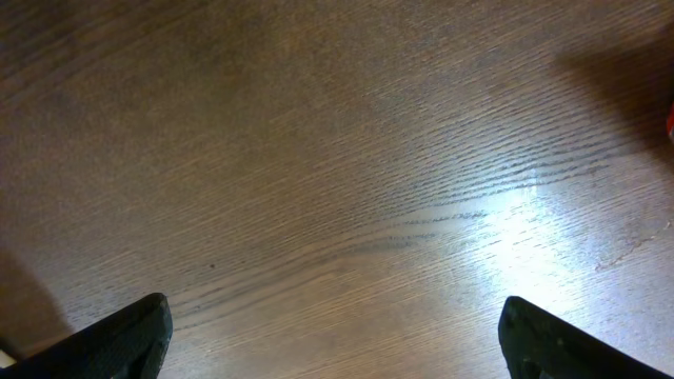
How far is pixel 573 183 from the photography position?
0.674 ft

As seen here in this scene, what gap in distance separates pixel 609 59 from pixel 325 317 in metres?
0.227

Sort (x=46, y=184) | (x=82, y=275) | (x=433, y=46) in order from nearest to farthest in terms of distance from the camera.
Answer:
(x=433, y=46) → (x=46, y=184) → (x=82, y=275)

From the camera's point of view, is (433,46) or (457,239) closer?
(433,46)

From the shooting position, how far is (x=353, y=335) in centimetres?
24.3

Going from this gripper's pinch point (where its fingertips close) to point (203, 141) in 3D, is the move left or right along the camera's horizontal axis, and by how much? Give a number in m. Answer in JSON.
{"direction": "left", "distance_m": 0.073}

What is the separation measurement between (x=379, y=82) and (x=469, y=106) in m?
0.052

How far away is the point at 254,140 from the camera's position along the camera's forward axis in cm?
19.2

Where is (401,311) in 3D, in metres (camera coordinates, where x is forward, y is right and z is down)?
(0.237, 0.047, 0.085)

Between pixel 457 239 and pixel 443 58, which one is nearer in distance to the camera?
pixel 443 58

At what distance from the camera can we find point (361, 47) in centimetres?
17.6

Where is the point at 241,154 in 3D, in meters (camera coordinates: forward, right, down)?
(0.195, -0.052, -0.019)

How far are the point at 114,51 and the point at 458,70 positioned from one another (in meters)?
0.179

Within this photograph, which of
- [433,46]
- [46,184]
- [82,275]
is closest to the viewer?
[433,46]

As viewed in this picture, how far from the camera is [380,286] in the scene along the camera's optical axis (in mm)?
229

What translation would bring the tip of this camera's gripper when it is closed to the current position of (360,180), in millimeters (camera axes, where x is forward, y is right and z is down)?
(107, 16, -39)

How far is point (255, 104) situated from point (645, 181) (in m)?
0.237

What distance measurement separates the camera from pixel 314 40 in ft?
0.571

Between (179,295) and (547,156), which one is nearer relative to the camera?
(547,156)

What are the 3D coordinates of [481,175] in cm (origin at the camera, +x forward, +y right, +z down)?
(20.2, 8.8, -0.8)

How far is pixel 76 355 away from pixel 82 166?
0.170m

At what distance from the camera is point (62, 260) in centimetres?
21.6

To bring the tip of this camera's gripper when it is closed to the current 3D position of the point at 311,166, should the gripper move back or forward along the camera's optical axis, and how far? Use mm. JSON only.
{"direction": "forward", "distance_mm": 103}

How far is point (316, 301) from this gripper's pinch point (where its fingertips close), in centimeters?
14.4

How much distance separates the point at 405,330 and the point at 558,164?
147 millimetres

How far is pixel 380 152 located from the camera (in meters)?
0.196

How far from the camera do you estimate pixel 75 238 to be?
0.211 metres
